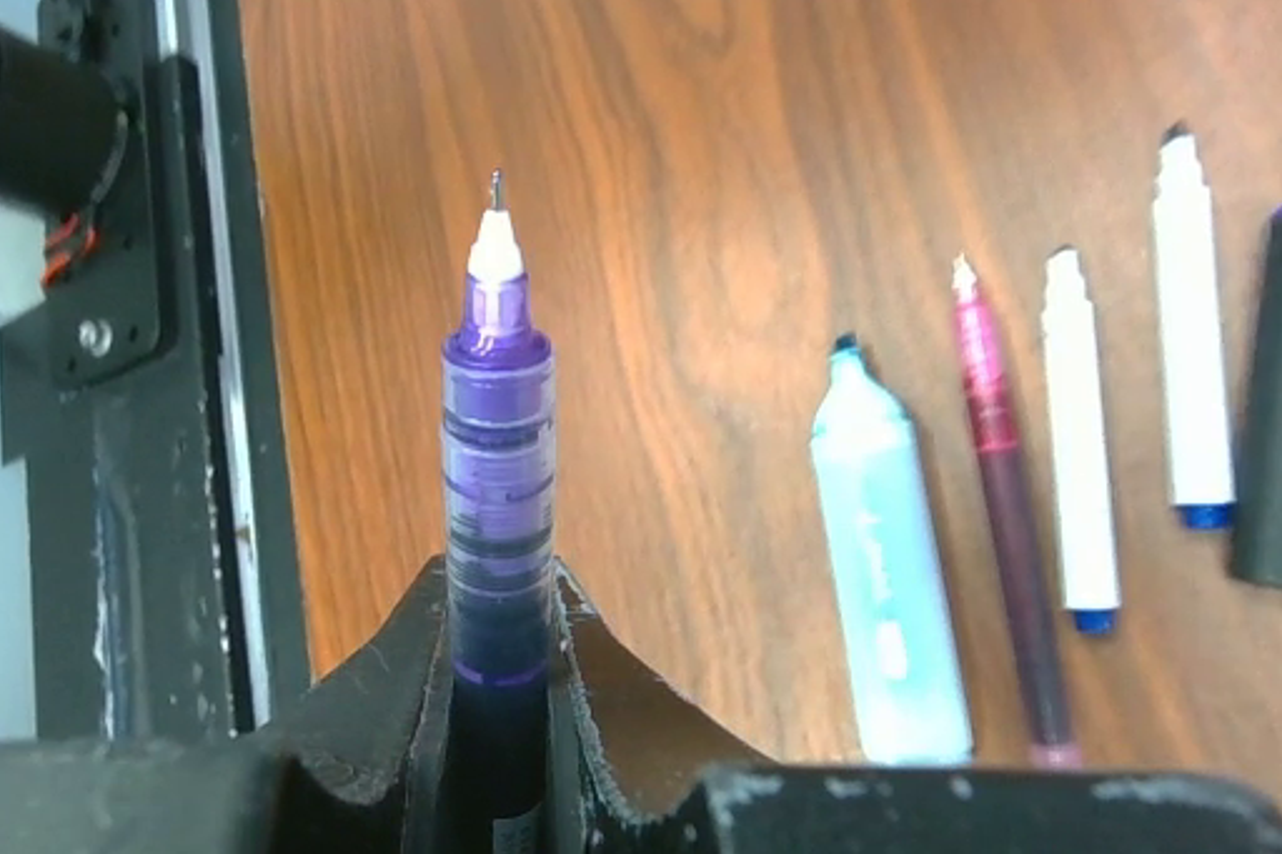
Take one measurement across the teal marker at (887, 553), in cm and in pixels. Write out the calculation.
Actual size ~ 2.3 cm
Endpoints: (832, 564), (936, 545)
Size in the image = sqrt((936 - 832)**2 + (564 - 545)**2) = 106 px
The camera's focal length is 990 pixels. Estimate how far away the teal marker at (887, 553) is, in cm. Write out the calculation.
Distance from the camera = focal length * actual size / size in the image = 990 * 2.3 / 106 = 21.5 cm
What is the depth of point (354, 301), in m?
0.340
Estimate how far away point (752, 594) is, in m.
0.252
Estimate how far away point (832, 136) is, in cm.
25.6
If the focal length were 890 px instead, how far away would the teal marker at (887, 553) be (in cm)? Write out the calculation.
Distance from the camera = focal length * actual size / size in the image = 890 * 2.3 / 106 = 19.3 cm
